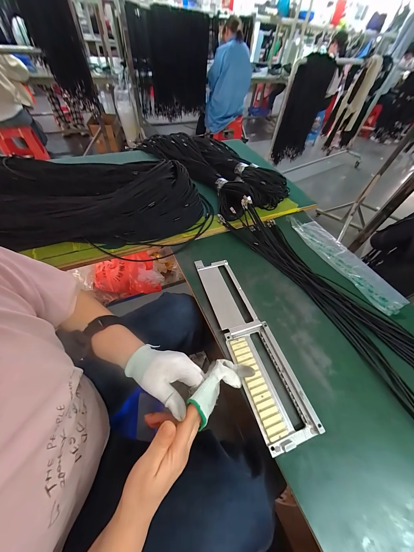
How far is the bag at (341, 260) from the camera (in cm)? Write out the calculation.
Edges: (290, 216), (399, 310)
True span ≈ 42.8 cm
Span in pixels = √((399 − 290)² + (310 − 216)²) = 144 px
Focal length ≈ 200 px
Depth = focal length × true span ÷ span in pixels = 200 × 42.8 ÷ 144 = 59.4 cm
